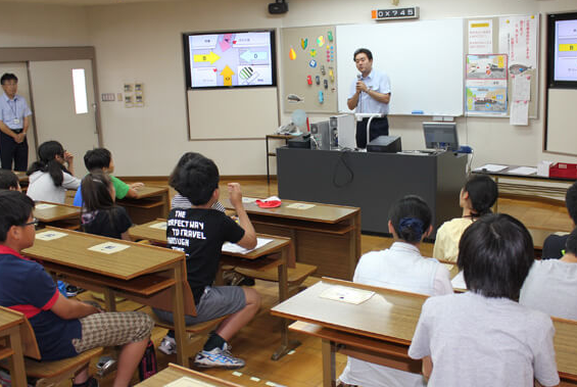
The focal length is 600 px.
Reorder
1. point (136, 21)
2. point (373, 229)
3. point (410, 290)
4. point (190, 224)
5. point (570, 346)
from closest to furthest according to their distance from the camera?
point (570, 346)
point (410, 290)
point (190, 224)
point (373, 229)
point (136, 21)

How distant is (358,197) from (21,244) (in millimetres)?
3750

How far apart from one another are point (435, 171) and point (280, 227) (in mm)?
1704

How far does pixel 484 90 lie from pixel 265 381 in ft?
16.4

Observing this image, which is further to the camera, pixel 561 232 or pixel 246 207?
pixel 246 207

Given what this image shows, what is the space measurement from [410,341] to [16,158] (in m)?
7.26

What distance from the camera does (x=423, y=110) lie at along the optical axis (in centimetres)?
742

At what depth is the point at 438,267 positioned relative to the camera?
2447 mm

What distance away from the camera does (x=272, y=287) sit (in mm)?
4699

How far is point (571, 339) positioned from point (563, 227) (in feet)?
14.2

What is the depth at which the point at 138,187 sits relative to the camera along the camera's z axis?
529 cm

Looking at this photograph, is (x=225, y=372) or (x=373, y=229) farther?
(x=373, y=229)

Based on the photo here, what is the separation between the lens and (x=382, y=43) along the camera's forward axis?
7521 millimetres

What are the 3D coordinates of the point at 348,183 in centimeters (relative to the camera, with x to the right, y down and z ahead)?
(59, -10, 583)

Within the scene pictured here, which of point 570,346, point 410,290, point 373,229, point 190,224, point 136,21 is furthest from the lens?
point 136,21

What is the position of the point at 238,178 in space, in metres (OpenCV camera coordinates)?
(-0.75, -0.23, 8.93)

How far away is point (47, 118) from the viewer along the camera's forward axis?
8.61 meters

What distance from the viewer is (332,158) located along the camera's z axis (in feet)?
19.3

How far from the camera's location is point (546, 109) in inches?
263

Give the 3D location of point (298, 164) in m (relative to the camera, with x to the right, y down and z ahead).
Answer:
(0.10, -0.29, 6.11)

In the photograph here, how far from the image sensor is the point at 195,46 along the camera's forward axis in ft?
28.4

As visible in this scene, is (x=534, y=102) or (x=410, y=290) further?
(x=534, y=102)

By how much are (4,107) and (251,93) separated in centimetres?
325
